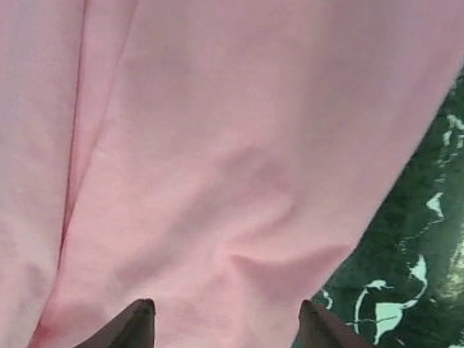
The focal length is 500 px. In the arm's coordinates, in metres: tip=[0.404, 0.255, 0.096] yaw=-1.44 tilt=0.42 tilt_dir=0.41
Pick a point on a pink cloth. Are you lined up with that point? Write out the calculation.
Pink cloth: at (179, 121)
Where the gripper would land: (248, 207)
Error right in the image ≈ -0.028 m
Error up in the image ≈ 0.038 m
Image right, in the arm's axes = (cos(yaw), sin(yaw)) = (cos(-1.44), sin(-1.44)) = (0.130, -0.991)
Image up, in the arm's axes = (-sin(yaw), cos(yaw)) = (0.991, 0.130)
Move = error right × image right + error up × image up = -0.028 × (0.130, -0.991) + 0.038 × (0.991, 0.130) = (0.034, 0.033) m
Goal = tip + move = (0.404, 0.255) + (0.034, 0.033) = (0.438, 0.288) m
Distance to move = √(0.034² + 0.033²) = 0.047 m
Lined up (within 0.02 m)? 0.047 ≥ 0.02, so no
